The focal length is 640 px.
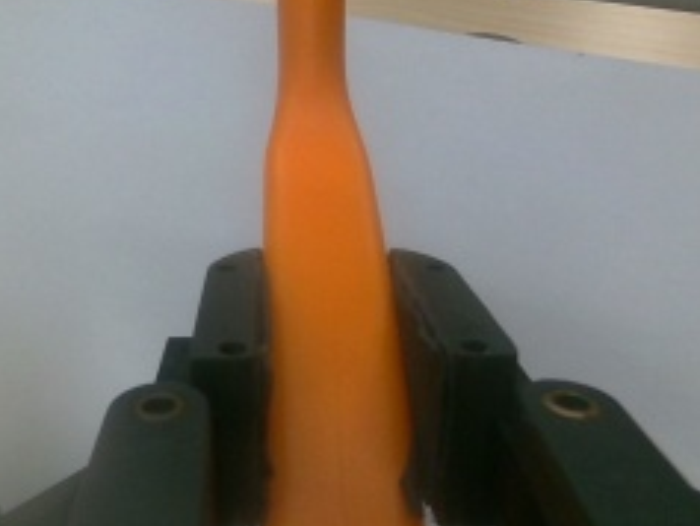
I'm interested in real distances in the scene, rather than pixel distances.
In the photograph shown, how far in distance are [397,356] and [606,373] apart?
133 mm

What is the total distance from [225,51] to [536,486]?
1.006 feet

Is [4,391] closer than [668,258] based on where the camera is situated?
Yes

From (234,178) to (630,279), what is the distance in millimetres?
151

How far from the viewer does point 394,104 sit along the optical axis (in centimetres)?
29.9

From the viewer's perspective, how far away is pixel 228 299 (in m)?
0.09

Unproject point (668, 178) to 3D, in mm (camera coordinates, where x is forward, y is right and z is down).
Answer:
(267, 123, -33)

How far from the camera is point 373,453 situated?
8.4 centimetres

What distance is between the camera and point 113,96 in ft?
0.99

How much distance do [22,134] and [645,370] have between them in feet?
0.88

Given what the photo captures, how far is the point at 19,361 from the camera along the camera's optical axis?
19.9 cm

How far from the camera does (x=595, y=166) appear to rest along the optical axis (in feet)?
0.89

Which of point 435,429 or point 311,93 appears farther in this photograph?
point 311,93

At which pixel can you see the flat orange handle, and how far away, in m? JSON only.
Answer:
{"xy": [329, 356], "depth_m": 0.093}

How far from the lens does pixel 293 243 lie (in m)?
0.11

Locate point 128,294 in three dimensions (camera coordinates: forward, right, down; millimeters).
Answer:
(220, -79, 11)

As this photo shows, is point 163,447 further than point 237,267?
No

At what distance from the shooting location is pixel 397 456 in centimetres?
8.5
